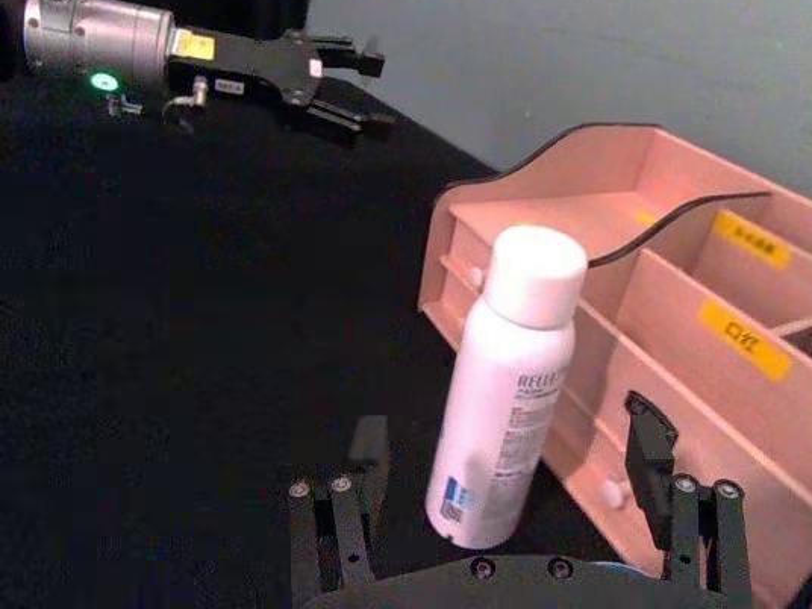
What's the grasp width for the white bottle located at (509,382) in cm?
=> Around 4.2 cm
